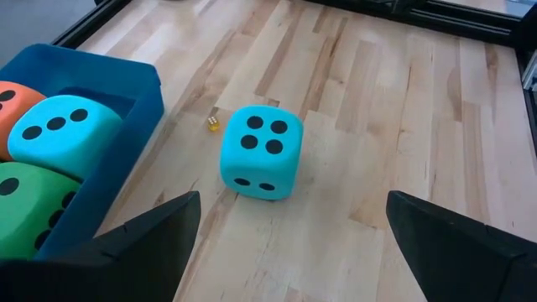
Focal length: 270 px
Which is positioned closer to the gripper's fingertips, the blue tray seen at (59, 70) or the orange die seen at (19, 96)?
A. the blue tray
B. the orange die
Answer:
B.
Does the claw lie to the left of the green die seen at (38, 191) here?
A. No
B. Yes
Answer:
A.
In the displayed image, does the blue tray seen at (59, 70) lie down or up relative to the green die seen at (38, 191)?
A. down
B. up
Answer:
B.
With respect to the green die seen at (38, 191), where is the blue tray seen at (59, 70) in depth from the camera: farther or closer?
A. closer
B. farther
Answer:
B.
